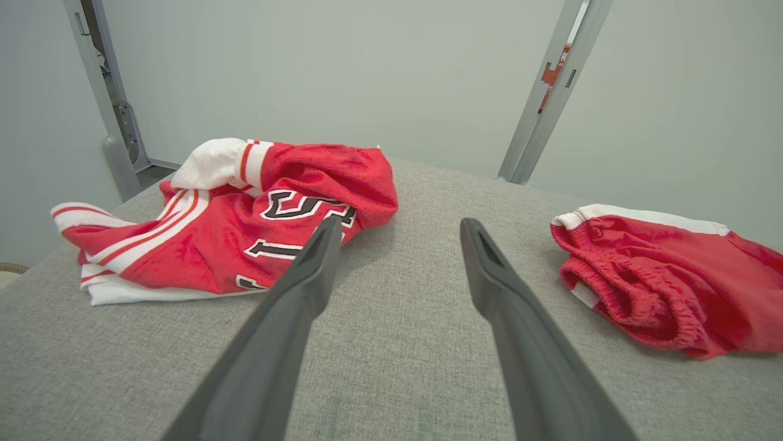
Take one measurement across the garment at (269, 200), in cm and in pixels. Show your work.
Physical span ~ 21.9 cm
Endpoints: (81, 281), (381, 153)
Apparent span = sqrt((381 - 81)**2 + (281 - 153)**2) = 326 px
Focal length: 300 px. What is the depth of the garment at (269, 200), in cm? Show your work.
Depth = focal length * physical span / apparent span = 300 * 21.9 / 326 = 20.2 cm
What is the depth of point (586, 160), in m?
0.670
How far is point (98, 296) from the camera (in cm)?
18.1
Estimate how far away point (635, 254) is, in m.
0.227
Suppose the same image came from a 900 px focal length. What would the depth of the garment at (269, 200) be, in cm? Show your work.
Depth = focal length * physical span / apparent span = 900 * 21.9 / 326 = 60.5 cm
